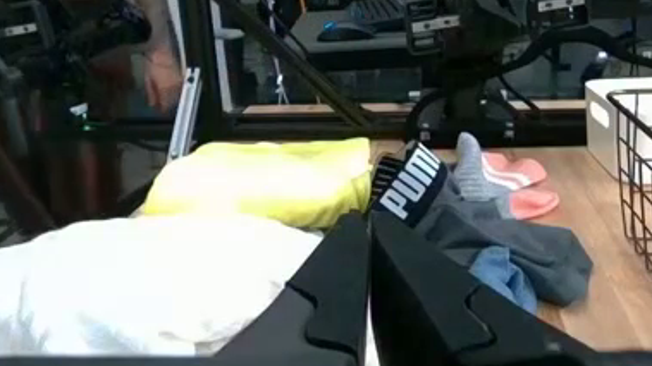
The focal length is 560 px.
Camera distance of pixel (379, 50)? A rough figure will do.
1.14 m
Please compute the straight-line distance between pixel (384, 193) and pixel (203, 91). A rough figure will do.
0.42 m
I want to know how far pixel (186, 191) is from the camera. A rough figure will do.
0.51 m
How far back from pixel (384, 193) is pixel (196, 67) along the optical axis? A rough figure will do.
0.30 m
what is the distance from camera to pixel (389, 28) minus the distance to pixel (102, 339)
A rough figure will do.
0.97 m
How far does the camera sit from pixel (203, 91)? A rough figure will do.
0.79 m
